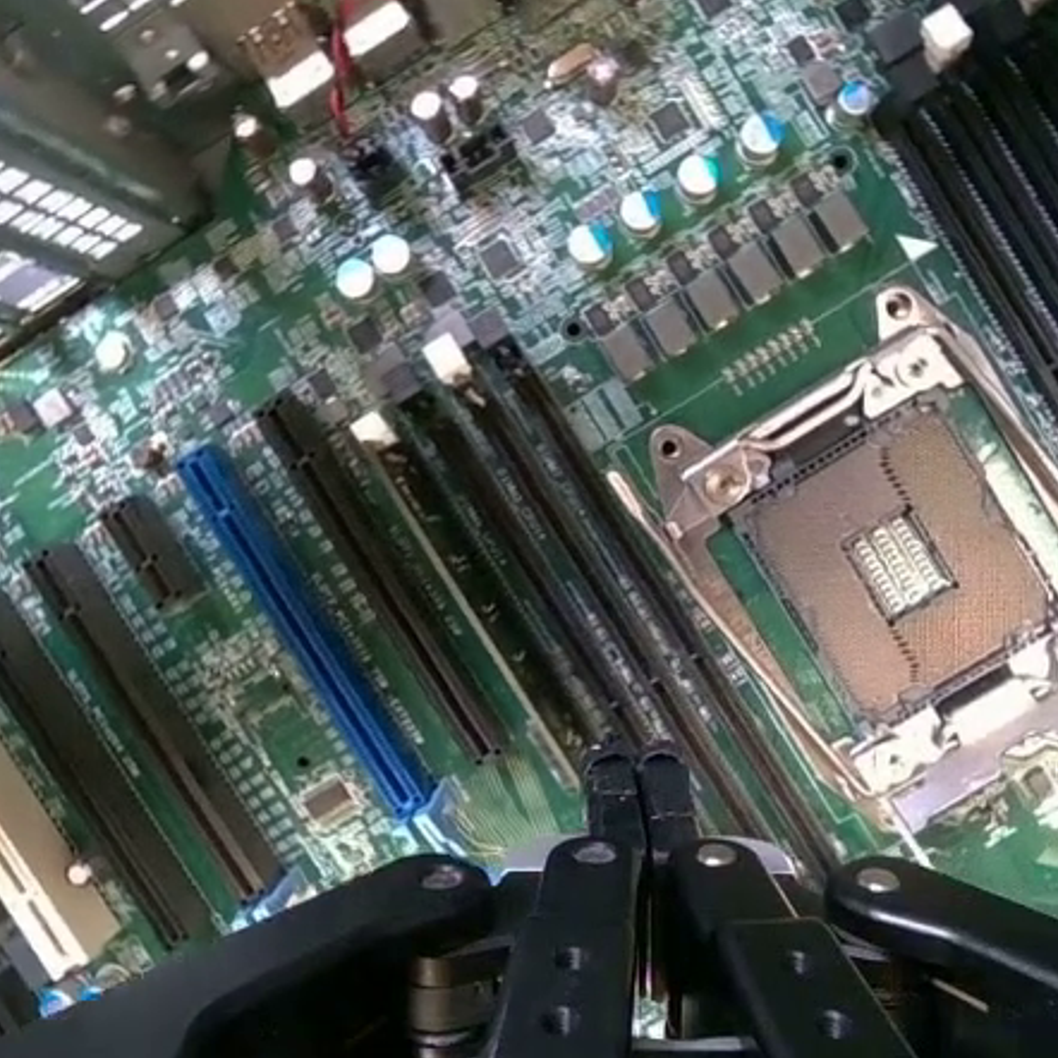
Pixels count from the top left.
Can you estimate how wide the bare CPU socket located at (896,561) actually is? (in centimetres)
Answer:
4.7 cm
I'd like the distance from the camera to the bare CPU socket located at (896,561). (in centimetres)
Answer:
20.1 cm
